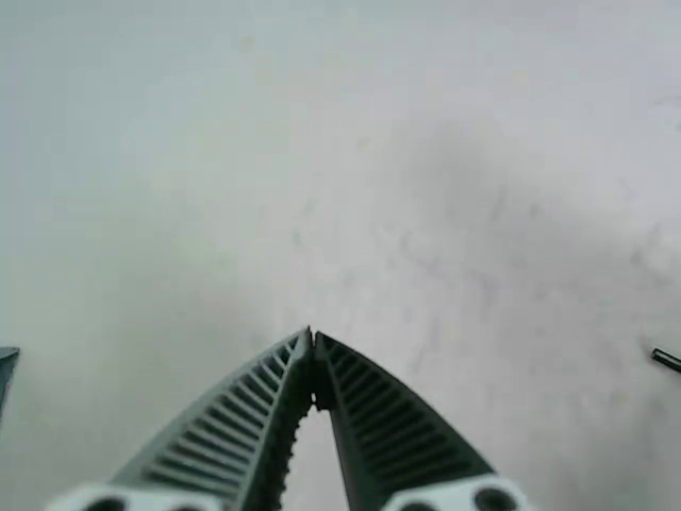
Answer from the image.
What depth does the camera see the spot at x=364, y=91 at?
25.9 centimeters, roughly.
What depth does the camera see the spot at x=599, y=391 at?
18.6 centimeters, roughly.
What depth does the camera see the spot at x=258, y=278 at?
22.0 centimeters, roughly.
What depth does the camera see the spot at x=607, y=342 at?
19.3 centimeters, roughly.
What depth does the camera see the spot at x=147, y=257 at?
23.0 centimeters, roughly.
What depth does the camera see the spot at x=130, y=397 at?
20.4 centimeters, roughly.
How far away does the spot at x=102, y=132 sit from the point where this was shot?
26.5 centimeters, roughly.
